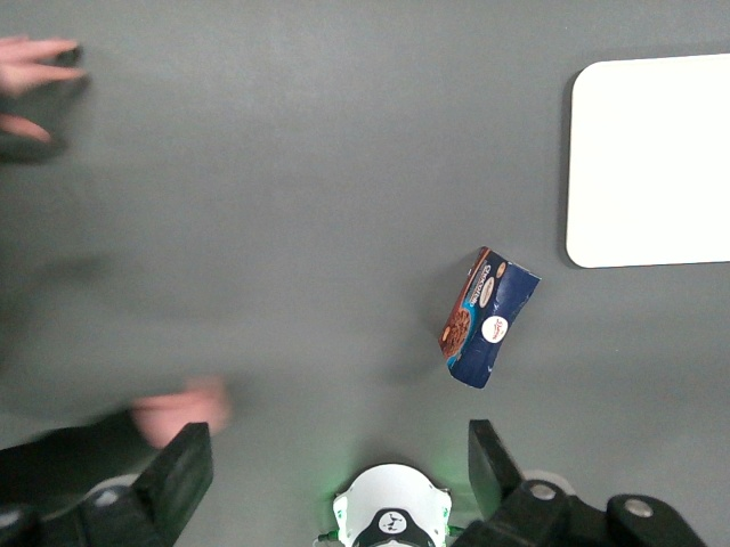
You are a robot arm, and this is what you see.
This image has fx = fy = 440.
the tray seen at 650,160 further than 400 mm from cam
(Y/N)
Y.
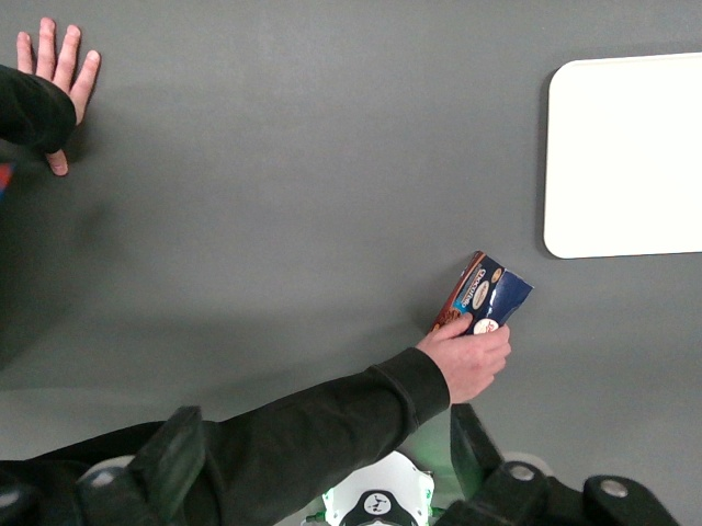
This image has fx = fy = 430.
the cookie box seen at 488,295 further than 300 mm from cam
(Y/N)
Y.
